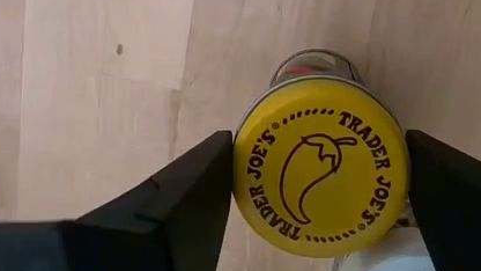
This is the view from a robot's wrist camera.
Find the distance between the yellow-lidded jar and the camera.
9.6 cm.

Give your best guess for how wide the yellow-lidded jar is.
4.7 cm.

